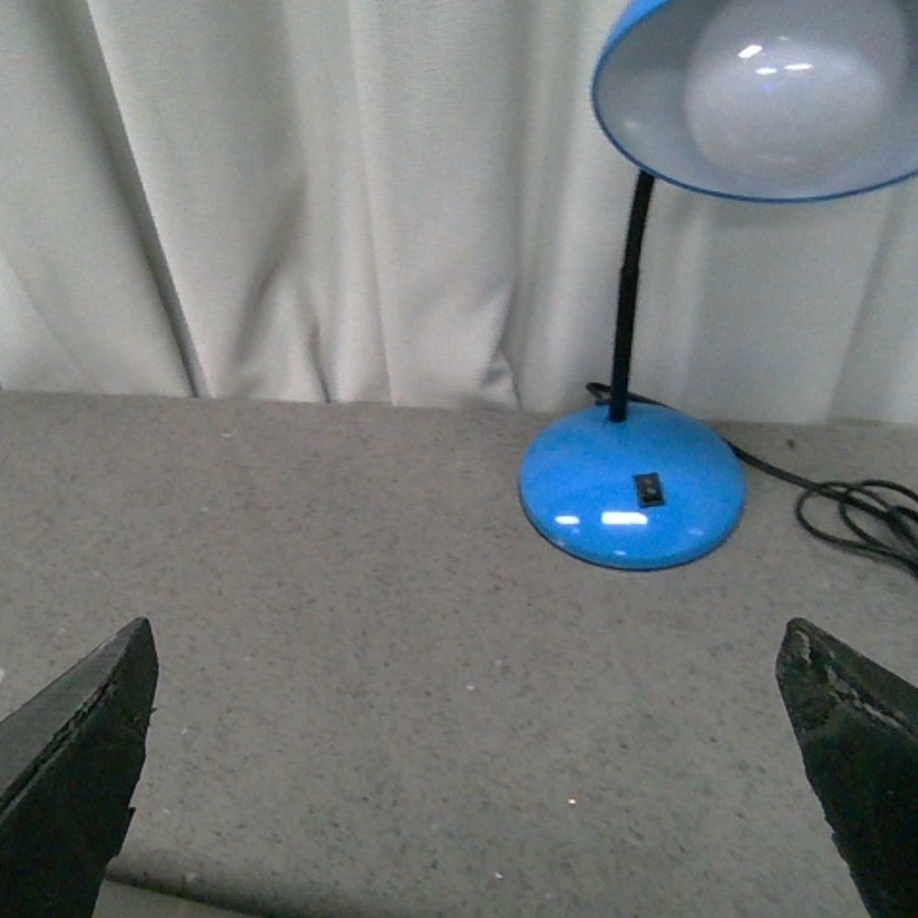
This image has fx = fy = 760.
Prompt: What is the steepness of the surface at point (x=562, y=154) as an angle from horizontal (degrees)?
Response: 88 deg

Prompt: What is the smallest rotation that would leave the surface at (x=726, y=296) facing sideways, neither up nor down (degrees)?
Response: 2 deg

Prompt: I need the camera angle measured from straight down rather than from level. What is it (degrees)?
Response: 47 deg

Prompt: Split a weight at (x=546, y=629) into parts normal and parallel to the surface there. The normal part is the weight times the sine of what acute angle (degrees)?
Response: 90 deg

